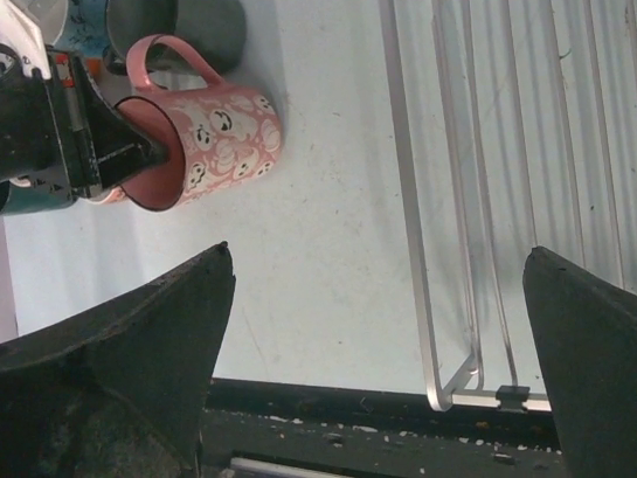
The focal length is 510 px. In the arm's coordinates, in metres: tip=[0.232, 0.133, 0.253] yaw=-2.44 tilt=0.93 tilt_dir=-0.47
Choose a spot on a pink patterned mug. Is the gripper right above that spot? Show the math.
Pink patterned mug: at (215, 122)
Going straight down, the gripper lands at: (536, 203)
Gap right in the picture ≈ -0.221 m
Gap up in the picture ≈ 0.060 m
Picture right, in the arm's axes = (cos(yaw), sin(yaw)) = (cos(-2.44), sin(-2.44)) = (-0.764, -0.645)
Picture up, in the arm's axes = (-sin(yaw), cos(yaw)) = (0.645, -0.764)
Move = gap right × picture right + gap up × picture up = -0.221 × (-0.764, -0.645) + 0.060 × (0.645, -0.764) = (0.208, 0.097) m
New position = tip + move = (0.232, 0.133) + (0.208, 0.097) = (0.440, 0.230) m
Length of the move = √(0.208² + 0.097²) = 0.230 m
Lined up (within 0.02 m)? 0.230 ≥ 0.02, so no
